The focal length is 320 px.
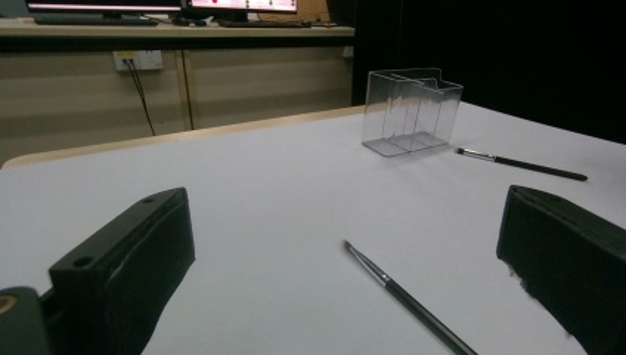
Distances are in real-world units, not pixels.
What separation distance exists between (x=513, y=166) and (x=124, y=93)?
4.641 ft

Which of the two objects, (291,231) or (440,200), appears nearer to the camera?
(291,231)

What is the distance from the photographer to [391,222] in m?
0.293

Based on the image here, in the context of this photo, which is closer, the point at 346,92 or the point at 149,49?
the point at 149,49

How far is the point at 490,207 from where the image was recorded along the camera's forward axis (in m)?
0.324

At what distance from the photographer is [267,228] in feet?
0.912

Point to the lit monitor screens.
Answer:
(161, 5)

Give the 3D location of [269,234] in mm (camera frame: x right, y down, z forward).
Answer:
(-37, 47, 271)

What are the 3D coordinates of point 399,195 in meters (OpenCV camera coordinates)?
(0.090, 0.019, 0.337)

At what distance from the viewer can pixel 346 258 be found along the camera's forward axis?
248 mm

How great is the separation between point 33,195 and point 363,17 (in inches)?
53.14

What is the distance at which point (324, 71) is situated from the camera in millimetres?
1810

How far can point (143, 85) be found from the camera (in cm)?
134.5

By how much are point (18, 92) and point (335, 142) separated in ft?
4.261

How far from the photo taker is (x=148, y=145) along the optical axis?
0.418 m

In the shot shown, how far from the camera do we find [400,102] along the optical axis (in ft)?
1.282

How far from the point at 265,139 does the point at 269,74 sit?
1277 mm

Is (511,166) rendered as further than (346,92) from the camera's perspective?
No
